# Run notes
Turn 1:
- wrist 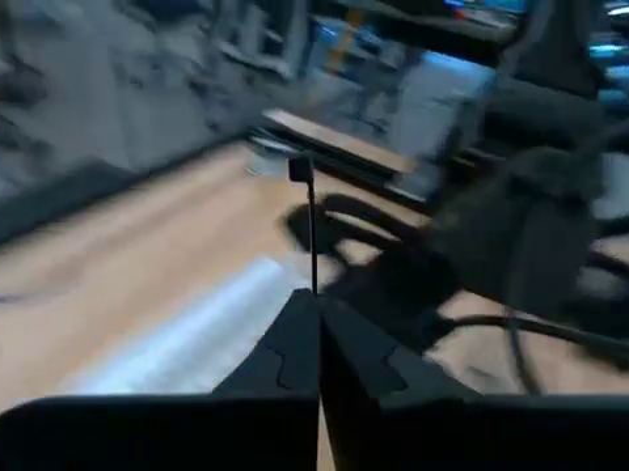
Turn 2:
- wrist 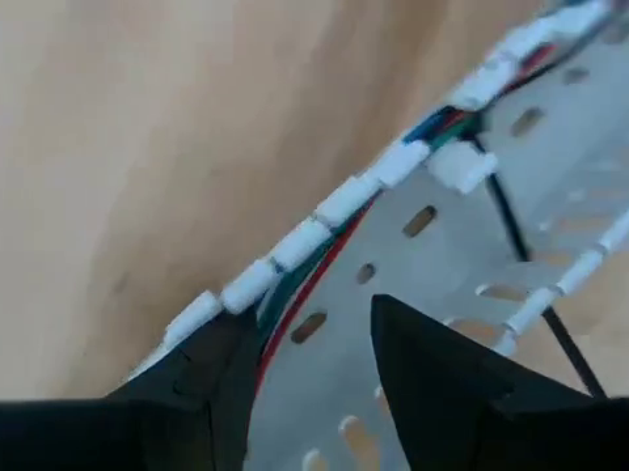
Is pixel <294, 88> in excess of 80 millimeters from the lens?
yes
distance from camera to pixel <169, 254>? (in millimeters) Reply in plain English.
140 millimeters from the camera.
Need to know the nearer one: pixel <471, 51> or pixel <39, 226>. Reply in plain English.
Pixel <39, 226> is in front.
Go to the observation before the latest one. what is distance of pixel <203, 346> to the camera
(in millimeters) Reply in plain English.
Somewhere near 406 millimeters.
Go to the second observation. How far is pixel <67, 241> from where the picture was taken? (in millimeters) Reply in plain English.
I'd estimate 136 millimeters.
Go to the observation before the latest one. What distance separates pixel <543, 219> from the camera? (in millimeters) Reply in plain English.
Pixel <543, 219> sits about 213 millimeters away.
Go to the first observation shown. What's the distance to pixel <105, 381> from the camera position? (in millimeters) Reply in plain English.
I'd say 357 millimeters.
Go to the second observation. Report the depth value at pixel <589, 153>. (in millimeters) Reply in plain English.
That's 163 millimeters.
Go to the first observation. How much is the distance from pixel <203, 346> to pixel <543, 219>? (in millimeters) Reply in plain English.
roughly 313 millimeters
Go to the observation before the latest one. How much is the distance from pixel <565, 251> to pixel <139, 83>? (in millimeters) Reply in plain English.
I'd say 3070 millimeters.
